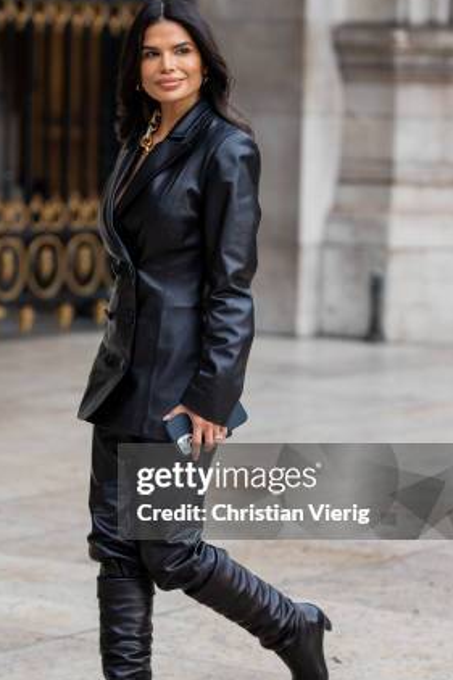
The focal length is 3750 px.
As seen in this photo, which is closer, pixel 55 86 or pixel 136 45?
pixel 136 45

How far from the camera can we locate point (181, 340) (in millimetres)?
8781

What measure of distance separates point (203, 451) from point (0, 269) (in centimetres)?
1474

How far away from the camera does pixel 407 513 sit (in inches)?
566

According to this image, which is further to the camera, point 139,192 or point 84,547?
point 84,547

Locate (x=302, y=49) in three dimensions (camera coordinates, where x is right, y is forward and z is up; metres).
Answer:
(0.49, 24.15, 1.88)

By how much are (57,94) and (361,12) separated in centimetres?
372

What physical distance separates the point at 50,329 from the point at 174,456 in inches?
629

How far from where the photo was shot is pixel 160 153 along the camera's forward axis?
889 centimetres

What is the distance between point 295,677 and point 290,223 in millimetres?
15113

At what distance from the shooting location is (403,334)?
2413cm

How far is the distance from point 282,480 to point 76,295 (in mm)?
15174

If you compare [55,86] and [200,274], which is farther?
[55,86]

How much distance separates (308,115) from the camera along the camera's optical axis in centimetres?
2419

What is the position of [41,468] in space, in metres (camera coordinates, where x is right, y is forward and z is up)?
(-0.79, 16.06, -0.55)

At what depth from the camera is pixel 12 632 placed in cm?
1112

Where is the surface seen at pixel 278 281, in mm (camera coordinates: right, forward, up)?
(335, 24347, 382)

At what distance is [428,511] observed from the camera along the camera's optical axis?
565 inches

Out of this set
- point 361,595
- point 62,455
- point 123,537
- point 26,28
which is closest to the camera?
point 123,537

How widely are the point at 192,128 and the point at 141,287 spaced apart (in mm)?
403

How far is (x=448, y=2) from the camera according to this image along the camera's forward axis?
79.8 feet

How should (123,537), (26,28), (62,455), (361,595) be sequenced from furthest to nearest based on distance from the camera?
(26,28), (62,455), (361,595), (123,537)

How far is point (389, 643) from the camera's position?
36.2 feet
